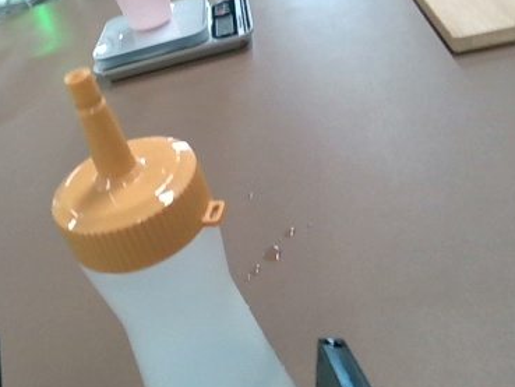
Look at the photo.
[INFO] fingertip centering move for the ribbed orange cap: Left 0.9 centimetres / up 4.3 centimetres.
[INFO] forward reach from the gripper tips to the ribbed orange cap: 0.8 centimetres.
